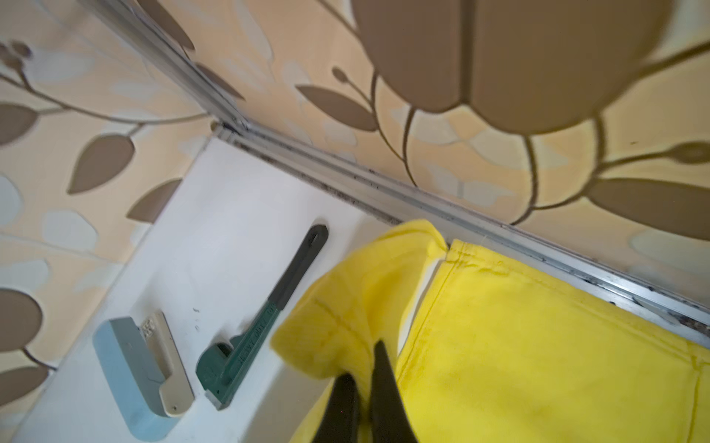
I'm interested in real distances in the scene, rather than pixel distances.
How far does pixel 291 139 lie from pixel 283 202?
0.538 feet

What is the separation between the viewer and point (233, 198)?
1.310ft

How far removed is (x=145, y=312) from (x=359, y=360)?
0.464 meters

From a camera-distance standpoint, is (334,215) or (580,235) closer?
(580,235)

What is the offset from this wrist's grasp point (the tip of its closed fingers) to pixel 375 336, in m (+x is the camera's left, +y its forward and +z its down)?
(-0.006, 0.017, 0.001)

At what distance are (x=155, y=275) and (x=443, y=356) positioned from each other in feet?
1.474

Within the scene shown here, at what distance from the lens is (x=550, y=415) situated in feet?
0.644

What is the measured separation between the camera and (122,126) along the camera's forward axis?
0.395 metres

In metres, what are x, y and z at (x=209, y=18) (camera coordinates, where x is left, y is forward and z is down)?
(0.166, 0.265, -0.197)

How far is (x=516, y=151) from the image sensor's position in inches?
7.43

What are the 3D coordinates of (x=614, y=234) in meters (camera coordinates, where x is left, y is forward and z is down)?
(-0.213, 0.211, 0.016)

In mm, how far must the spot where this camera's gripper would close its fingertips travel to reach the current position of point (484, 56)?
157

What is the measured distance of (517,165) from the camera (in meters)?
0.203

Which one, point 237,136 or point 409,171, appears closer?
point 409,171

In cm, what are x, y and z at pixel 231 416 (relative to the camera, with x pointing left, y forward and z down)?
(15.4, 28.6, 21.8)

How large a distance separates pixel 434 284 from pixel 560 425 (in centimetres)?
13.3

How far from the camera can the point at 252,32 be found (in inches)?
9.55

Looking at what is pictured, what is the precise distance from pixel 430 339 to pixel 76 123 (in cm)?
54.3

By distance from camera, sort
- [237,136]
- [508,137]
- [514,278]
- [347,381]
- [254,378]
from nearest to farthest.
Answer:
[347,381], [508,137], [514,278], [254,378], [237,136]

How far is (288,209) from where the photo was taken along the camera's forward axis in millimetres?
353

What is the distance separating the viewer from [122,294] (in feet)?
1.362

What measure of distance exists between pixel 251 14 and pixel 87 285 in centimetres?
51.5

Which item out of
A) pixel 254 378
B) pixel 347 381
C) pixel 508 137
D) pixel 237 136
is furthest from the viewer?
pixel 237 136

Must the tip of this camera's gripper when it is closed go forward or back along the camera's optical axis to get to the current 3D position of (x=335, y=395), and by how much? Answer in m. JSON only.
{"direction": "back", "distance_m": 0.027}

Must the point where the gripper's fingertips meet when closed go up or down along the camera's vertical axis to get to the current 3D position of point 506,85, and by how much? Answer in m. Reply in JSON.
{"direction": "up", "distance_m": 0.123}

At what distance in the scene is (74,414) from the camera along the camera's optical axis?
14.47 inches

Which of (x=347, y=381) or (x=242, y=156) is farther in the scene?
(x=242, y=156)
